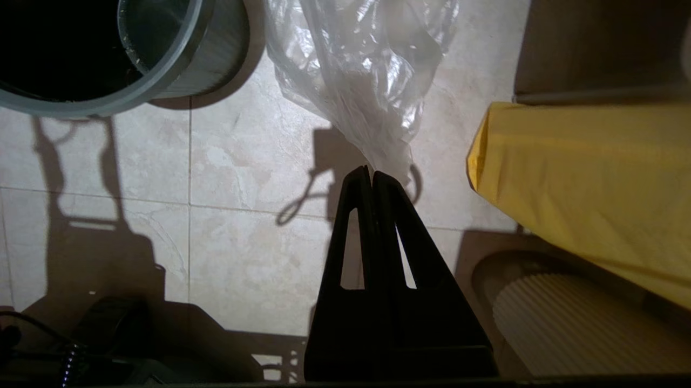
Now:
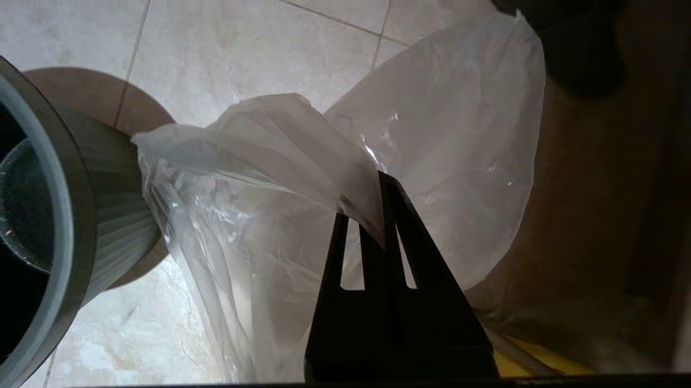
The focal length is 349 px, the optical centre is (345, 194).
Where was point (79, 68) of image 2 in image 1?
out of view
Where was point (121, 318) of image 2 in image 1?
[230, 125]
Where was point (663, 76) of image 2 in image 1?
out of view
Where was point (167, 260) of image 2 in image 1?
[256, 72]
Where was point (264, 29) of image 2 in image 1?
out of view
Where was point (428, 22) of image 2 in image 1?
out of view
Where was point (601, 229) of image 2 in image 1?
out of view
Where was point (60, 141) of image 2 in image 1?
out of view
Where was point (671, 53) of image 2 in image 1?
out of view
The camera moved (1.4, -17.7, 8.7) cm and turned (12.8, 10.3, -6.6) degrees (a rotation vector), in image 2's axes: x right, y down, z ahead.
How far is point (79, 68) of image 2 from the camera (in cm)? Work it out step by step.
Match in image 1: out of view, so can't triangulate
Depth ≈ 41.3 cm
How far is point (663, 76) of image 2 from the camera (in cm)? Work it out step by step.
Match in image 1: out of view, so can't triangulate
Depth ≈ 52.9 cm
